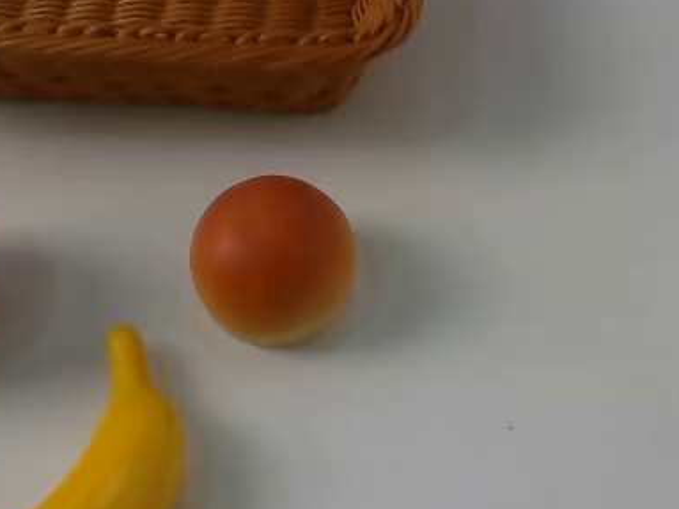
The approach depth from the fingertips to the banana near (96, 490) is about 19.0 cm.
In image space, the end effector points at the banana near (96, 490) after moving down.
The side offset from the fingertips to the banana near (96, 490) works out to 7.0 cm left.
Measured at the fingertips, my distance to the round orange-red fruit near (273, 258) is 28.3 cm.
